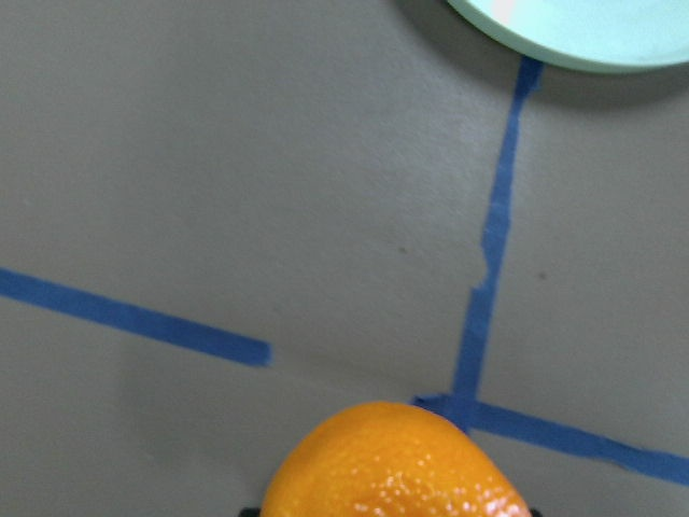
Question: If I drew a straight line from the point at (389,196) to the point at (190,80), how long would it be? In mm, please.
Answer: 93 millimetres.

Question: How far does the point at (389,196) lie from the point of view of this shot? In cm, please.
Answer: 19.6 centimetres.

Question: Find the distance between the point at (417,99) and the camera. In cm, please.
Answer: 20.4 centimetres.

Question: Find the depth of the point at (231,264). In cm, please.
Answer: 18.9 centimetres.

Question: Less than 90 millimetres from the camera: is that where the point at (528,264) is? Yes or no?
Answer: No.

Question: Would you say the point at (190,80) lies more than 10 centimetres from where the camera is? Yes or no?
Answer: Yes.

